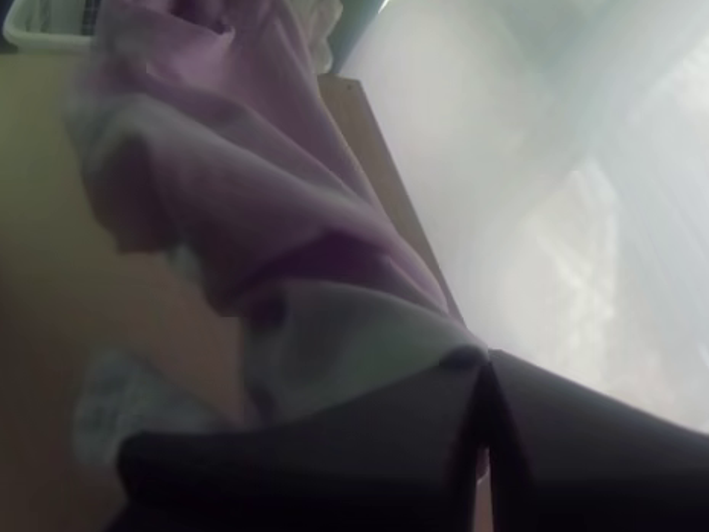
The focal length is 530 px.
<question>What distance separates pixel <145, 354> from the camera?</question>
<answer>Somewhere near 0.473m.</answer>
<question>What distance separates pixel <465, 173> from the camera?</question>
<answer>Somewhere near 0.944m.</answer>
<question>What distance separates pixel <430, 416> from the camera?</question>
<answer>Somewhere near 0.064m.</answer>
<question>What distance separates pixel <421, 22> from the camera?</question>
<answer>Somewhere near 1.035m.</answer>
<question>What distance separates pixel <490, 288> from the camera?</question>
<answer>Somewhere near 0.911m.</answer>
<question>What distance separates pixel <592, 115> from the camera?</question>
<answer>Somewhere near 0.691m.</answer>
